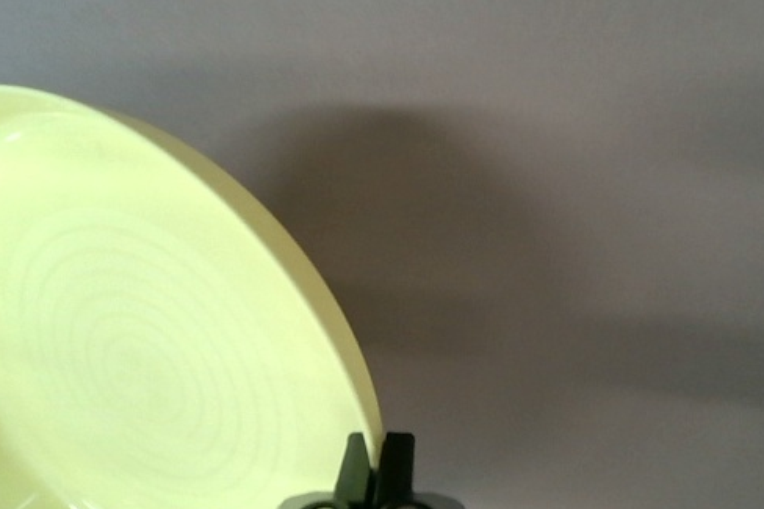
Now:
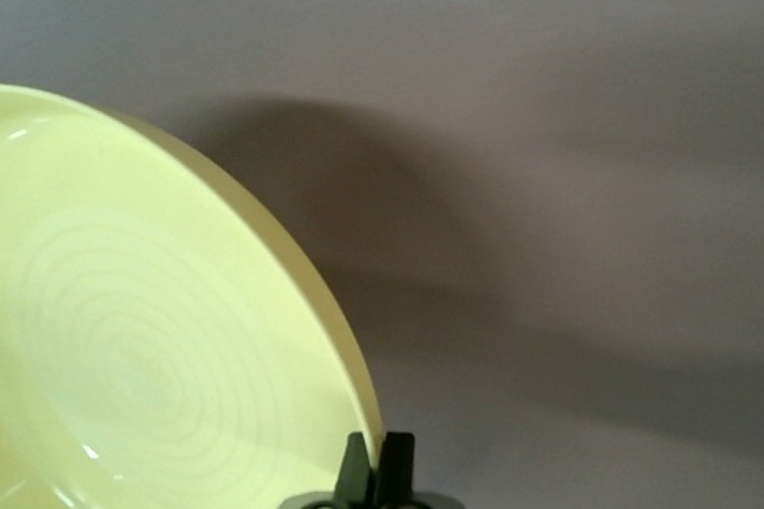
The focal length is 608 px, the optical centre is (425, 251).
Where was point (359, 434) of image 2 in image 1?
on the gripper
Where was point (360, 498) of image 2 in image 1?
on the gripper
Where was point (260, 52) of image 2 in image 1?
out of view
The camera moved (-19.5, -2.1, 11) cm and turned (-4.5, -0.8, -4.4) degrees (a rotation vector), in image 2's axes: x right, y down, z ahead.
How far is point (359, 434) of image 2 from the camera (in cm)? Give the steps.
Same point in image 1: it moves with the camera, so can't triangulate
Depth by eye ≈ 15.5 cm
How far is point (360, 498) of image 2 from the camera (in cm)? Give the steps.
Same point in image 1: it moves with the camera, so can't triangulate
Depth by eye ≈ 12.8 cm
